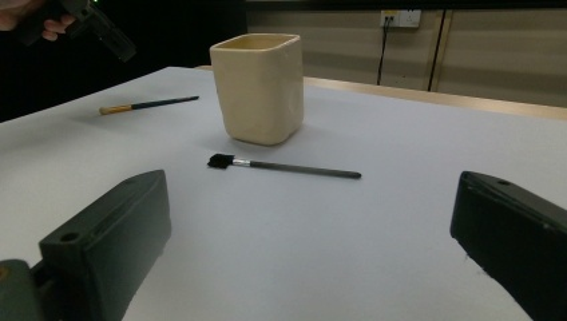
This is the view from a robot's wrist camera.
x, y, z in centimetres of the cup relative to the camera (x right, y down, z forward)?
(-2.3, -7.3, 29.5)

